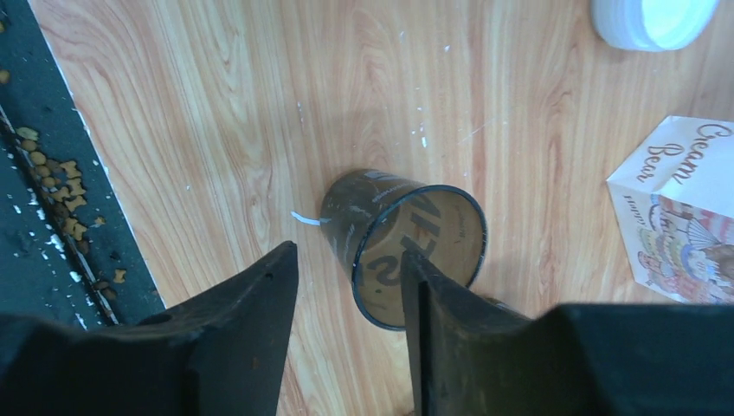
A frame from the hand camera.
> Looking down the gripper's axis, how far ahead of the tips is the lidless black cup at (373,194)? I need it in centimetres. Round it.
Roughly 6 centimeters.
> Fingertips: closer than 20 centimeters to the white lid at (640,25)? Write 1 for yes and 0 for no.
0
> Which way, and how far, should the hand shift sideways to be centered on the lidless black cup at (373,194)? I need it in centimetres. Round it.
Right by 1 centimeter.
